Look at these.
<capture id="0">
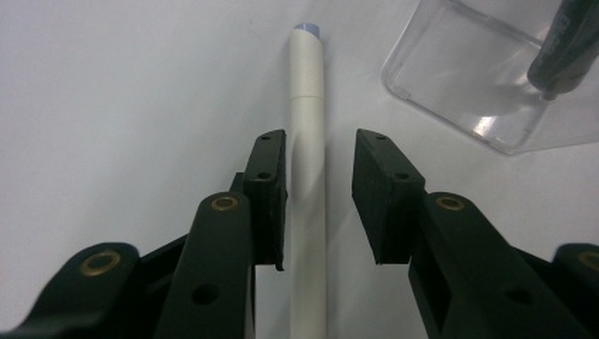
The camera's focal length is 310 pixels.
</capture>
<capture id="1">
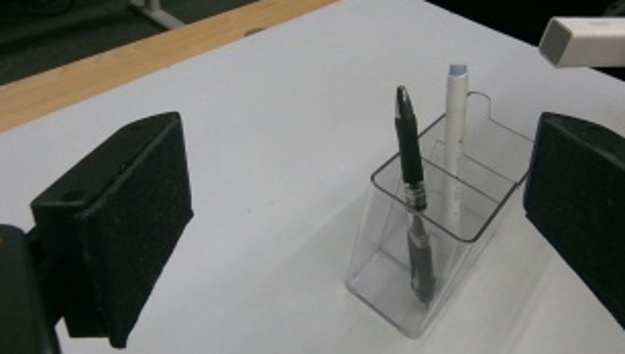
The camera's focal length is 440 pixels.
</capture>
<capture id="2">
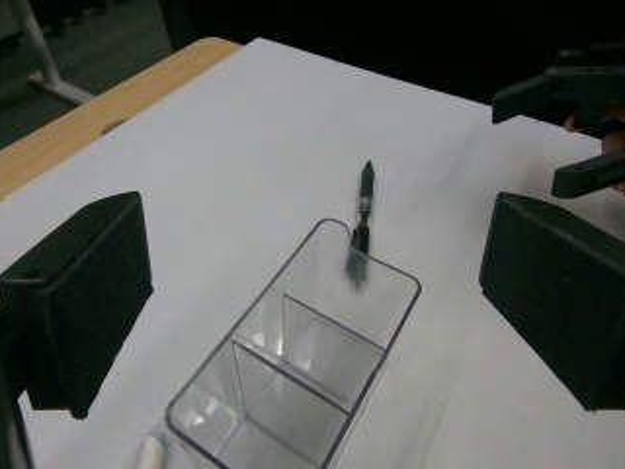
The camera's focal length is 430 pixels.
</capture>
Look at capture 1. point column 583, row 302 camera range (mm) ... 308
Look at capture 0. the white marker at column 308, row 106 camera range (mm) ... 113
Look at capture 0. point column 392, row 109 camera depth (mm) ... 121
